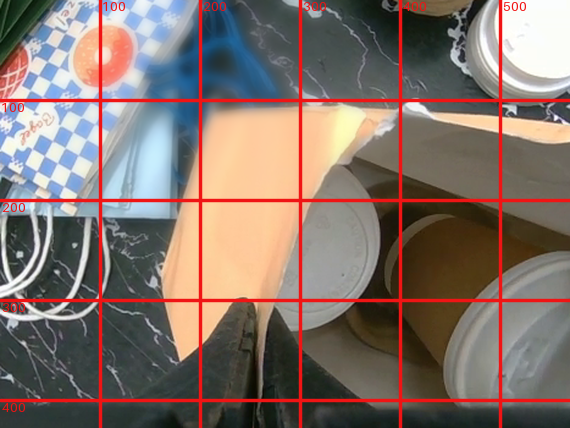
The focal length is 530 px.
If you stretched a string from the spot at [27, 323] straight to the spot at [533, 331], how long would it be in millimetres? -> ~380 mm
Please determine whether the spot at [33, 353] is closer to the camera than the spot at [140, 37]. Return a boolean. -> False
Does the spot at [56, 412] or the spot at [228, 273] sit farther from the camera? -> The spot at [228, 273]
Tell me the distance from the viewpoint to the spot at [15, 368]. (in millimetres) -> ~421 mm
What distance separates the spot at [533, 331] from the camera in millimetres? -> ~224 mm
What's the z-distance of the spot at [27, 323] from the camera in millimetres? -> ~425 mm
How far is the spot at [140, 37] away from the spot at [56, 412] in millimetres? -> ~368 mm
